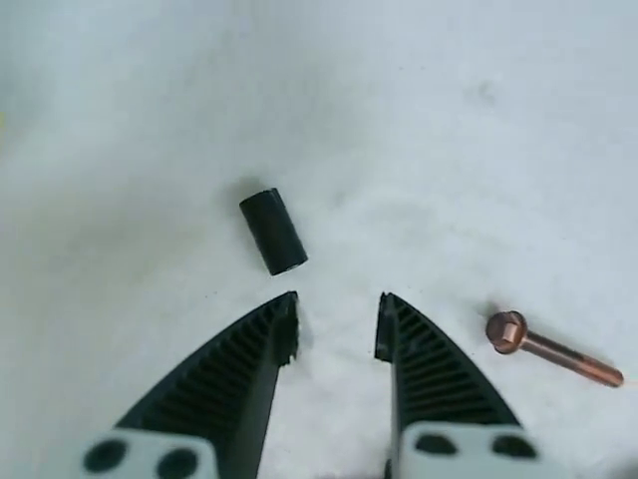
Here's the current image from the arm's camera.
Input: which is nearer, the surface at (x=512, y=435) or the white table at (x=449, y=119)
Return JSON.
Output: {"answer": "surface at (x=512, y=435)"}
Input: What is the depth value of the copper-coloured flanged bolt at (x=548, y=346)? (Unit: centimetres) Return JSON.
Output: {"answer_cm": 20.1}
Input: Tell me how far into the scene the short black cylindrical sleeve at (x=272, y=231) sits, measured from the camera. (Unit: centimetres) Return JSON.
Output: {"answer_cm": 18.1}
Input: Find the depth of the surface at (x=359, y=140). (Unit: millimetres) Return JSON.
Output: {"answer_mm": 200}
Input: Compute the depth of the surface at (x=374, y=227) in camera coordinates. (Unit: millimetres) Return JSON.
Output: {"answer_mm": 200}
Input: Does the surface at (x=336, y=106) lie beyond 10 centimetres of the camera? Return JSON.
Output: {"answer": true}
